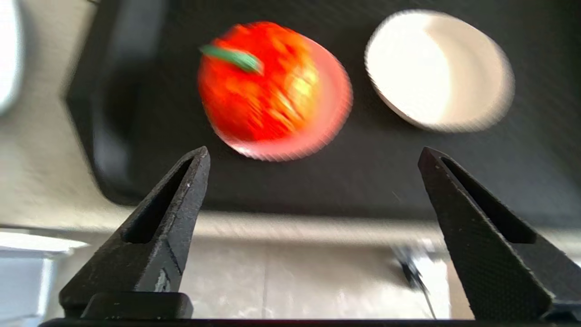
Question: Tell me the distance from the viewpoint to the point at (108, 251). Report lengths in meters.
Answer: 0.071 meters

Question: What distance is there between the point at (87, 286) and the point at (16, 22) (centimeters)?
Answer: 28.6 centimeters

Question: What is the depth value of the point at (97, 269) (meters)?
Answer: 0.066 meters

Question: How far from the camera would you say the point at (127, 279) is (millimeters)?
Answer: 64 millimeters

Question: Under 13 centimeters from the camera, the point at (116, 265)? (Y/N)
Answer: Y

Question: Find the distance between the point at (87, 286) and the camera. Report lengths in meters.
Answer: 0.062 meters

